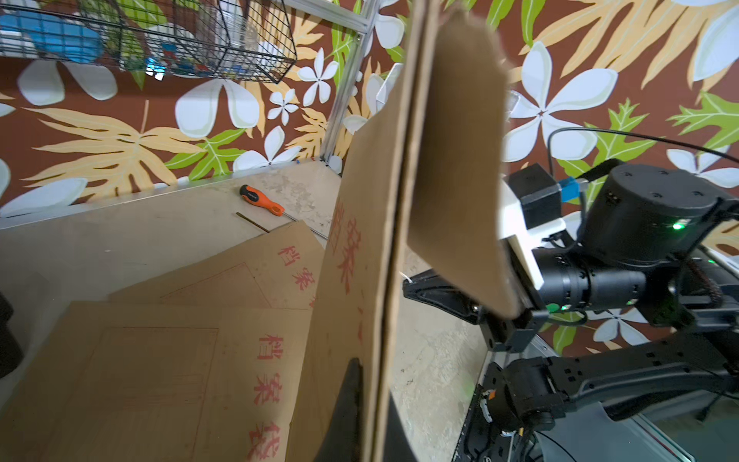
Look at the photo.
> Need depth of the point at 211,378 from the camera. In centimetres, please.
Around 35 centimetres.
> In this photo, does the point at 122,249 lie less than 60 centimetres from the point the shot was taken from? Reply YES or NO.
YES
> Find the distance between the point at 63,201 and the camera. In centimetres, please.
Somewhere near 46 centimetres.
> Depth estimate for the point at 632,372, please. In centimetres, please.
Its depth is about 36 centimetres.
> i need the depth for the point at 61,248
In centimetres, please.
Close to 40 centimetres.
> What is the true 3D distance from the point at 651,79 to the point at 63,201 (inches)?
Around 41 inches, point to point.
